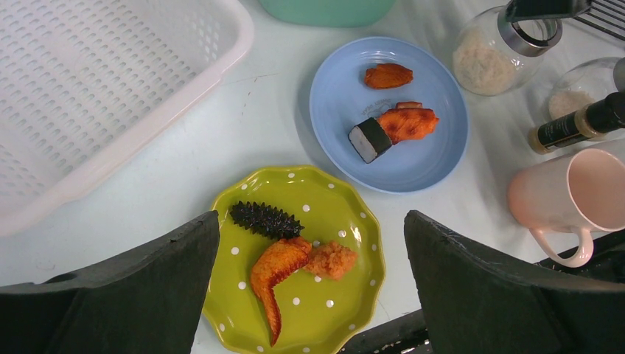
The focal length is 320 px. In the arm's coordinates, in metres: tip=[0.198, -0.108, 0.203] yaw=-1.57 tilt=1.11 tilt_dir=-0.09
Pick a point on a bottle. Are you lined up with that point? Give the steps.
Bottle: pixel (589, 123)
Going straight down, the gripper lands at: (284, 236)
Gap right in the picture ≈ 0.339 m
Gap up in the picture ≈ 0.124 m
Picture right, in the arm's axes = (cos(yaw), sin(yaw)) = (cos(-1.57), sin(-1.57)) = (0.001, -1.000)
Picture up, in the arm's axes = (-sin(yaw), cos(yaw)) = (1.000, 0.001)
Move = gap right * picture right + gap up * picture up = 0.339 * (0.001, -1.000) + 0.124 * (1.000, 0.001) = (0.124, -0.339) m
Target = tip + move = (0.198, -0.108) + (0.124, -0.339) = (0.322, -0.447) m
Length of the move = sqrt(0.124^2 + (-0.339)^2) = 0.361 m
Lined up (within 0.02 m)? 0.361 >= 0.02, so no
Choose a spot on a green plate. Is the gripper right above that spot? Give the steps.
Green plate: pixel (326, 306)
Going straight down, the gripper lands at: (284, 236)
Gap right in the picture ≈ 0.047 m
Gap up in the picture ≈ -0.070 m
Picture right, in the arm's axes = (cos(yaw), sin(yaw)) = (cos(-1.57), sin(-1.57)) = (0.001, -1.000)
Picture up, in the arm's axes = (-sin(yaw), cos(yaw)) = (1.000, 0.001)
Move = gap right * picture right + gap up * picture up = 0.047 * (0.001, -1.000) + (-0.070) * (1.000, 0.001) = (-0.070, -0.047) m
Target = tip + move = (0.198, -0.108) + (-0.070, -0.047) = (0.128, -0.155) m
Length of the move = sqrt((-0.070)^2 + (-0.047)^2) = 0.084 m
Lined up (within 0.02 m)? 0.084 >= 0.02, so no
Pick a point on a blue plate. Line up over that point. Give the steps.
Blue plate: pixel (417, 162)
Going straight down, the gripper lands at: (284, 236)
Gap right in the picture ≈ 0.163 m
Gap up in the picture ≈ 0.090 m
Picture right, in the arm's axes = (cos(yaw), sin(yaw)) = (cos(-1.57), sin(-1.57)) = (0.001, -1.000)
Picture up, in the arm's axes = (-sin(yaw), cos(yaw)) = (1.000, 0.001)
Move = gap right * picture right + gap up * picture up = 0.163 * (0.001, -1.000) + 0.090 * (1.000, 0.001) = (0.090, -0.163) m
Target = tip + move = (0.198, -0.108) + (0.090, -0.163) = (0.288, -0.271) m
Length of the move = sqrt(0.090^2 + (-0.163)^2) = 0.186 m
Lined up before moving (within 0.02 m)? 0.186 >= 0.02, so no
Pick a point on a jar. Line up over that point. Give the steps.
Jar: pixel (502, 47)
Going straight down, the gripper lands at: (284, 236)
Gap right in the picture ≈ 0.239 m
Gap up in the picture ≈ 0.208 m
Picture right, in the arm's axes = (cos(yaw), sin(yaw)) = (cos(-1.57), sin(-1.57)) = (0.001, -1.000)
Picture up, in the arm's axes = (-sin(yaw), cos(yaw)) = (1.000, 0.001)
Move = gap right * picture right + gap up * picture up = 0.239 * (0.001, -1.000) + 0.208 * (1.000, 0.001) = (0.208, -0.239) m
Target = tip + move = (0.198, -0.108) + (0.208, -0.239) = (0.406, -0.347) m
Length of the move = sqrt(0.208^2 + (-0.239)^2) = 0.317 m
Lined up before moving (within 0.02 m)? 0.317 >= 0.02, so no
